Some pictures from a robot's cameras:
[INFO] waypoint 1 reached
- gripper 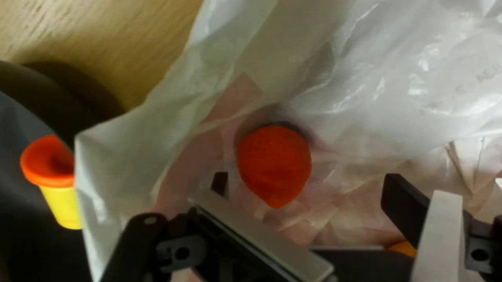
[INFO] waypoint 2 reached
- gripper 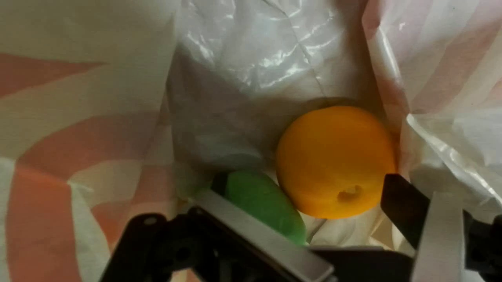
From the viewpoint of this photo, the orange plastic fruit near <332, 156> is 0.165 m away.
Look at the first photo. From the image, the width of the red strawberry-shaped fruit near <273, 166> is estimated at 0.045 m.
